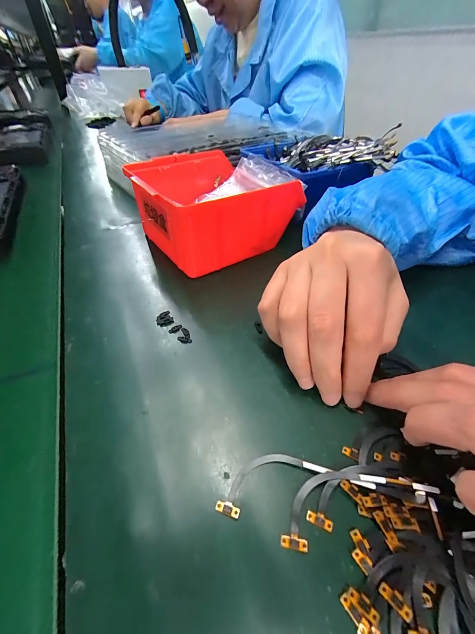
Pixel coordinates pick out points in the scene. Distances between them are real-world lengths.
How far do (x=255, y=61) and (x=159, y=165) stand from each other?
18.48 inches

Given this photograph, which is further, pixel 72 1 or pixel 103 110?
pixel 72 1

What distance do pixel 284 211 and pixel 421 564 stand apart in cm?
24.2

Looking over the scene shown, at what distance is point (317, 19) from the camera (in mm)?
472

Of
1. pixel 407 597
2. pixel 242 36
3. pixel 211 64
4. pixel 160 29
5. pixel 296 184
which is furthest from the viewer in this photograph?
pixel 160 29

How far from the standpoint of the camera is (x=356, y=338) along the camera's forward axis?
13.9cm

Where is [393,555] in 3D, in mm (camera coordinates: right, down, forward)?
(61, 93, 106)

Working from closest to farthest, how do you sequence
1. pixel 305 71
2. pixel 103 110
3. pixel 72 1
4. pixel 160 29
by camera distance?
pixel 305 71
pixel 103 110
pixel 160 29
pixel 72 1

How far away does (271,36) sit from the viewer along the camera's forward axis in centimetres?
51.4

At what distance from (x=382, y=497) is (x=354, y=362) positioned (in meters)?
0.060

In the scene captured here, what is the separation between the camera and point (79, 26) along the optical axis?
133.9 cm

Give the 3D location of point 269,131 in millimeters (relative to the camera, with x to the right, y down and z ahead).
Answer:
(52, -304, 447)

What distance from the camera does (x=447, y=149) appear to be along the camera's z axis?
26.7 centimetres

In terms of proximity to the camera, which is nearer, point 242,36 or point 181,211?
point 181,211

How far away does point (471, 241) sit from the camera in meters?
0.244

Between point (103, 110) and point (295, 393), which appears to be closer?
point (295, 393)

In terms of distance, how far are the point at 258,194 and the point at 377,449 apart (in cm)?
19.3

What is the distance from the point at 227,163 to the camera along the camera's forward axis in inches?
12.57

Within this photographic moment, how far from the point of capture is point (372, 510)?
0.117m

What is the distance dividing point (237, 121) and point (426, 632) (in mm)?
603

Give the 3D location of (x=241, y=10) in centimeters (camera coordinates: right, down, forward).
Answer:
(0.8, -59.0, 52.5)

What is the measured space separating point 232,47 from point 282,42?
0.517 ft

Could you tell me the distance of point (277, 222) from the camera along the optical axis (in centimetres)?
25.5
